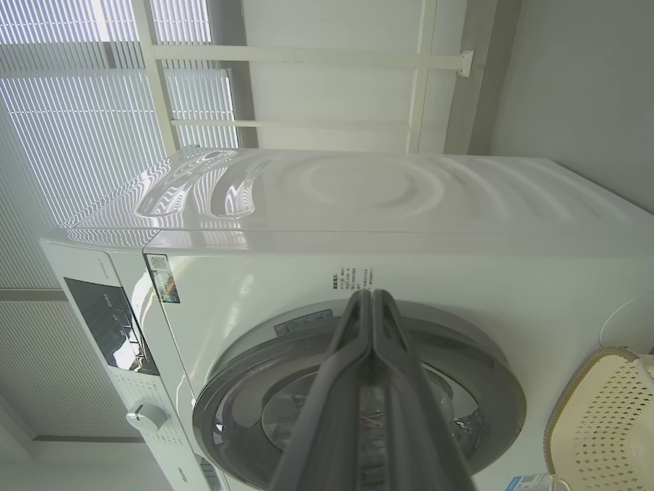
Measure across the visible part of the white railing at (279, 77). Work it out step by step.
Real size ≈ 91.4 cm
Endpoints: (147, 77), (427, 77)
Size in the image = 427 - 147 = 280 px
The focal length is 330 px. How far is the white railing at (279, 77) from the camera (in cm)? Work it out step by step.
Distance from the camera = focal length * real size / size in the image = 330 * 91.4 / 280 = 107.7 cm
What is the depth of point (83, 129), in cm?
122.9
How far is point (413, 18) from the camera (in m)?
1.060
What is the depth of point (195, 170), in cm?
59.4
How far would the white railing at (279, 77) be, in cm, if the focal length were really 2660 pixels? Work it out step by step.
Distance from the camera = focal length * real size / size in the image = 2660 * 91.4 / 280 = 868.3 cm
